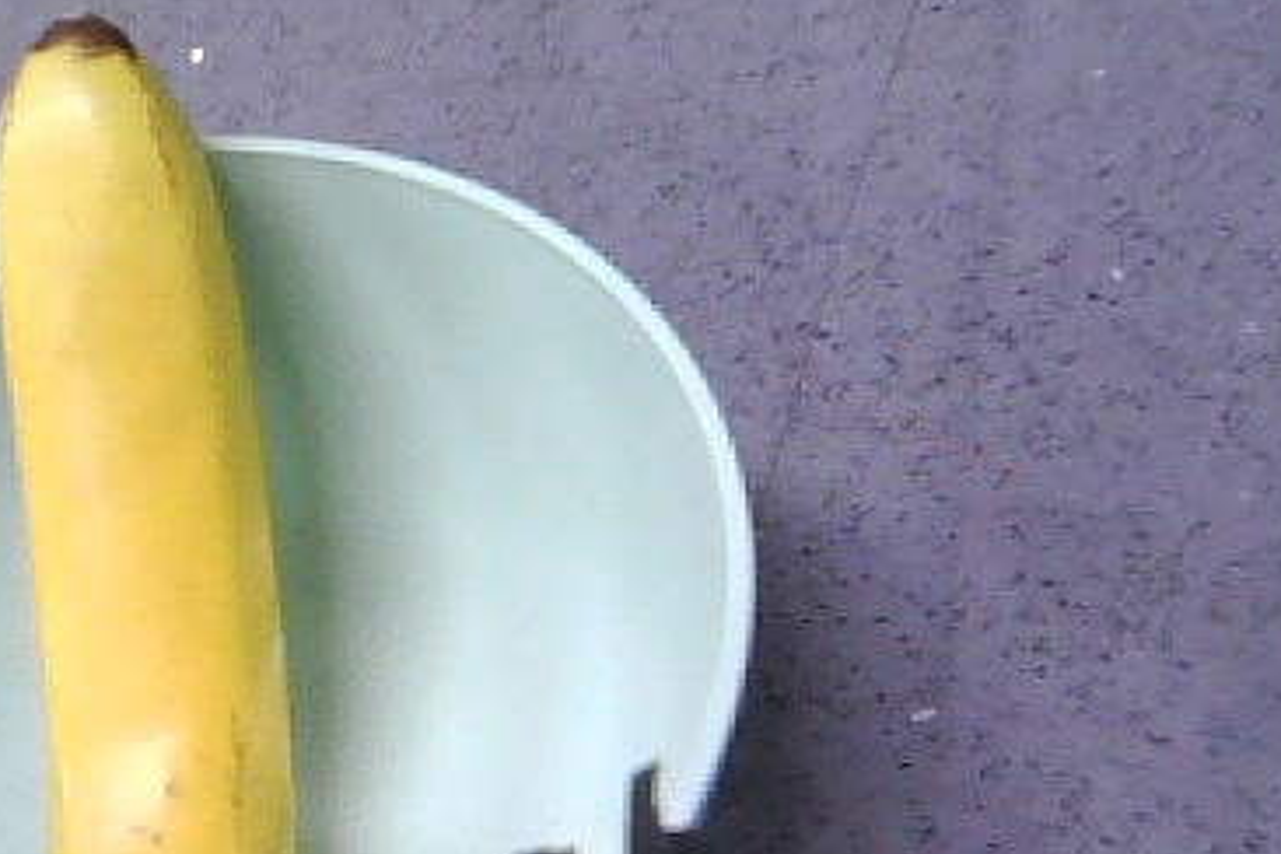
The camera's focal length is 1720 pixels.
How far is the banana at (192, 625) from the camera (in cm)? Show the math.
Actual size ≈ 3.9 cm
Opposite edges: (41, 637), (282, 618)
Apparent size = √((282 - 41)² + (637 - 618)²) = 242 px
Distance = focal length × actual size / apparent size = 1720 × 3.9 / 242 = 27.7 cm
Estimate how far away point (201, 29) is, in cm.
49.4
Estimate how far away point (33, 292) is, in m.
0.275
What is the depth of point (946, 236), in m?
0.410
